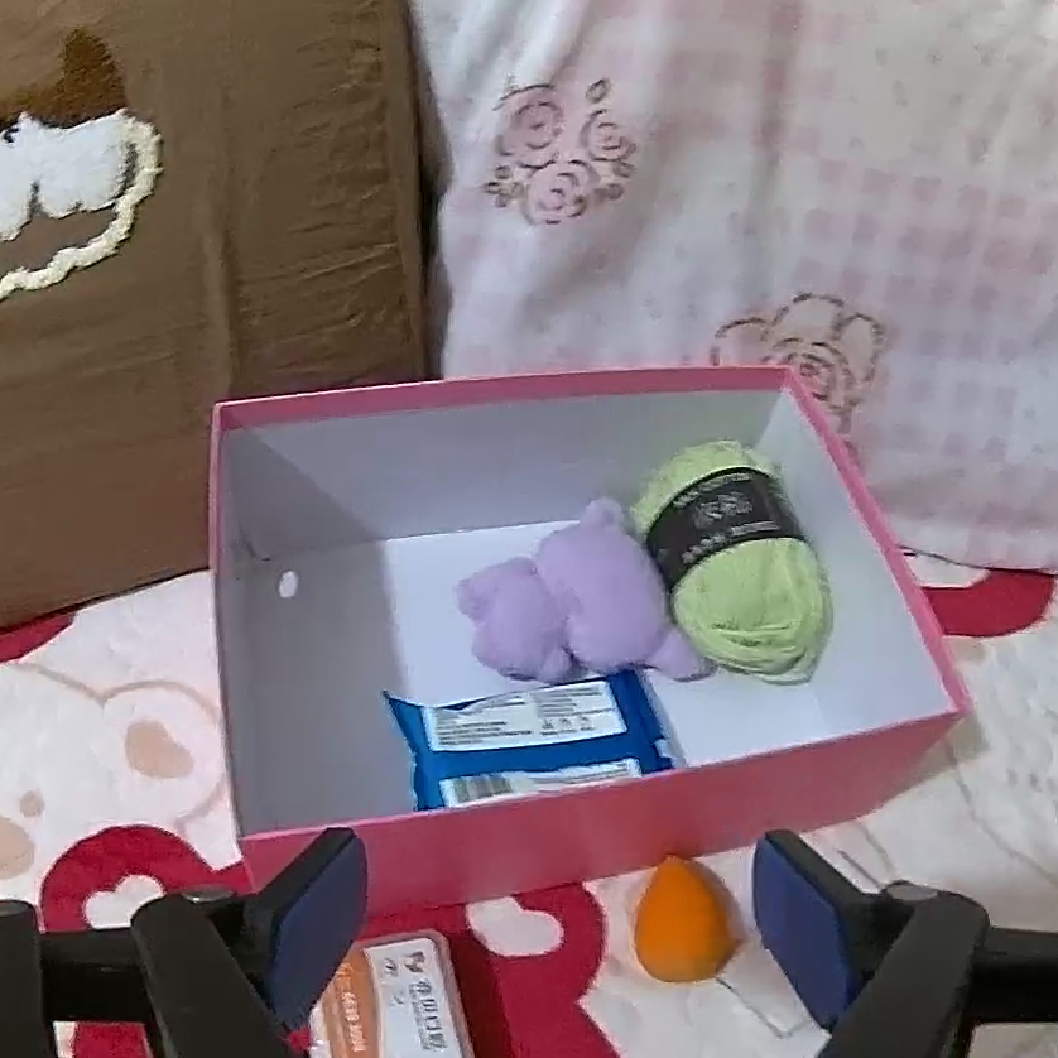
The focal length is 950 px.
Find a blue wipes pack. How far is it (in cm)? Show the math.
Pixel: (534, 749)
Edge pixels: (409, 753), (663, 726)
Size in the image = √((663 - 409)² + (753 - 726)²) = 255 px
Actual size ≈ 11.8 cm
Distance = focal length × actual size / size in the image = 950 × 11.8 / 255 = 44.0 cm
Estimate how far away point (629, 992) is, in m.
0.379
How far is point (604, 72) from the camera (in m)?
0.371
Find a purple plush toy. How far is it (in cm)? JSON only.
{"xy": [572, 607], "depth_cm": 44.5}
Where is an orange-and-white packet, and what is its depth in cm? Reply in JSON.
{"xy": [402, 1030], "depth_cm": 32.7}
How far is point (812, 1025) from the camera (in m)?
0.374
